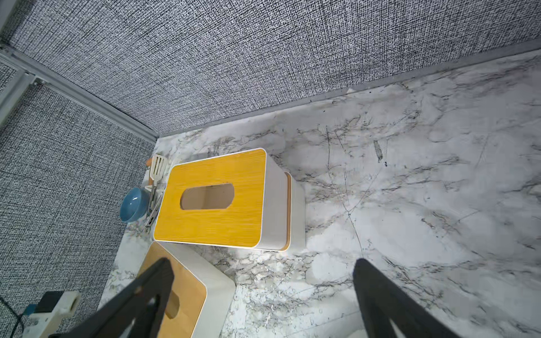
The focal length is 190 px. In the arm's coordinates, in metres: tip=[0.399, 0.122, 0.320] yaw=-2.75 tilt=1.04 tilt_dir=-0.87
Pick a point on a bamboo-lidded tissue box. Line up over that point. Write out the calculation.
Bamboo-lidded tissue box: pixel (224, 204)
Where the gripper would land: (344, 275)
Error right in the image ≈ -0.134 m
Error up in the image ≈ 0.085 m
Image right, in the arm's axes = (cos(yaw), sin(yaw)) = (cos(-2.75), sin(-2.75)) = (-0.924, -0.382)
Image up, in the arm's axes = (-sin(yaw), cos(yaw)) = (0.382, -0.924)
Move = error right × image right + error up × image up = -0.134 × (-0.924, -0.382) + 0.085 × (0.382, -0.924) = (0.156, -0.027) m
Goal = tip + move = (0.399, 0.122) + (0.156, -0.027) = (0.555, 0.095) m
Length of the move = √(0.156² + (-0.027)²) = 0.158 m
Lined up to begin with (within 0.02 m)? 0.158 ≥ 0.02, so no
